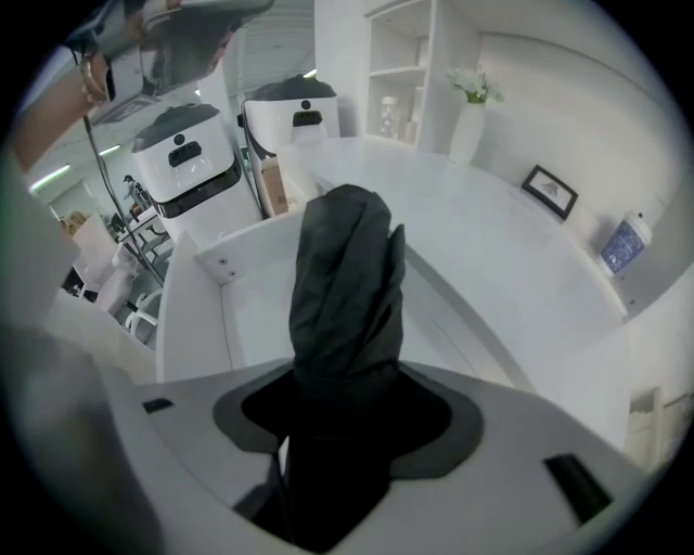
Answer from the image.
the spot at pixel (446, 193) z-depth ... 20.4 cm
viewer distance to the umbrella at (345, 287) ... 8.6 cm
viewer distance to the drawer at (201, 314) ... 18.0 cm
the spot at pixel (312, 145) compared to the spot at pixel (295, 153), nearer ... The spot at pixel (295, 153)
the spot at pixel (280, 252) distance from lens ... 28.6 cm
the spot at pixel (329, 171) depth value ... 24.3 cm
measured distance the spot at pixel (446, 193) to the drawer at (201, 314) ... 39.2 cm
